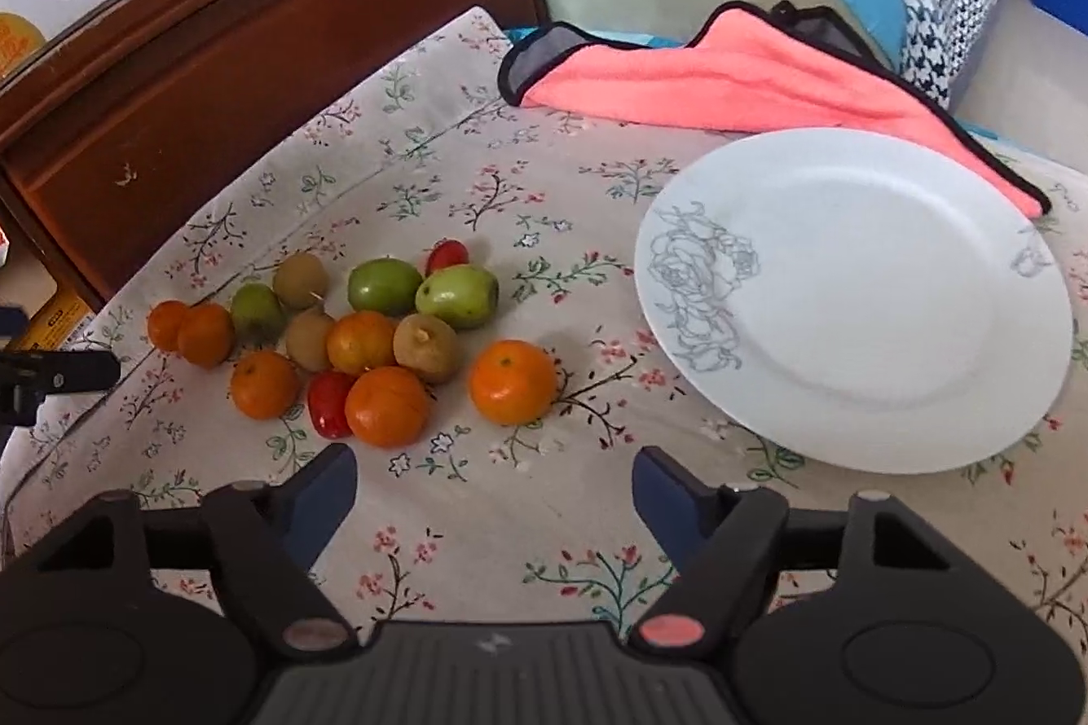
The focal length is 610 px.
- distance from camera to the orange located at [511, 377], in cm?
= 22.3
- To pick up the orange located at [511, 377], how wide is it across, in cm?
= 3.4
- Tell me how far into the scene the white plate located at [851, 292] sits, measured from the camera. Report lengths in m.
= 0.229
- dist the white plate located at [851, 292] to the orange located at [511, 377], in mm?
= 151
